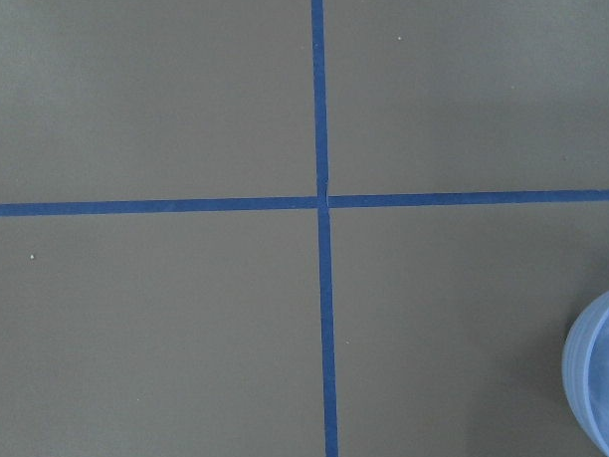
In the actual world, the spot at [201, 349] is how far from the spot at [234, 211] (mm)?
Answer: 113
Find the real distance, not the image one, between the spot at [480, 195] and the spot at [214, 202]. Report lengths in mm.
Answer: 219
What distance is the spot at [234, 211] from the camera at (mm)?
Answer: 375
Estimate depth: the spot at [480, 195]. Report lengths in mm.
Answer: 385
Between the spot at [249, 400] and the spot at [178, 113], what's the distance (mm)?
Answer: 238
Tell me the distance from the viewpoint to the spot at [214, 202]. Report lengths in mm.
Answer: 375
